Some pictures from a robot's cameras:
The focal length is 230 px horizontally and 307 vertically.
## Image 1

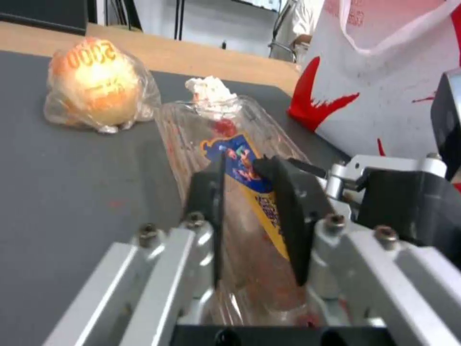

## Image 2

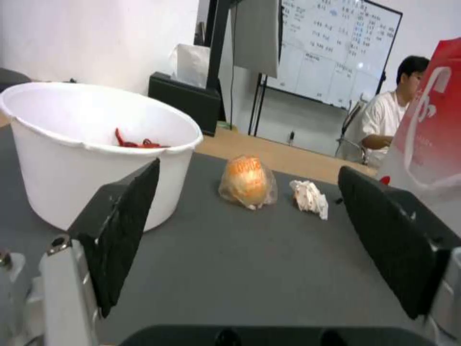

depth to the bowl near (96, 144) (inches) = 8.4
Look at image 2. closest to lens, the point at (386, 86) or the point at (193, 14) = point at (193, 14)
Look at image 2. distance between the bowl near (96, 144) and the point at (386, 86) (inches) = 149.9
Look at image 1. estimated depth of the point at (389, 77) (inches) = 9.8
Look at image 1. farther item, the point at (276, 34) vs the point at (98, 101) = point at (276, 34)
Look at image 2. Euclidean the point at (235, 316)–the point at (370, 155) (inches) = 85.8
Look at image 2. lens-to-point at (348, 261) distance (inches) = 14.2
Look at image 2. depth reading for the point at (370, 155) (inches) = 79.9
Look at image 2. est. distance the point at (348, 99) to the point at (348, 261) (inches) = 126.5
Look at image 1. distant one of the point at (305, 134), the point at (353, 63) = point at (305, 134)
